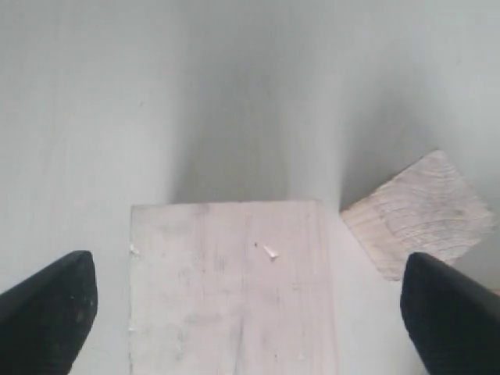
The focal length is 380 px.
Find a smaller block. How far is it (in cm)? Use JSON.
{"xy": [418, 211], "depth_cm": 19.2}
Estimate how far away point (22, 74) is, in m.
0.256
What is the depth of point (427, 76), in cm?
26.8
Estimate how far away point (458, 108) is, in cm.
26.3
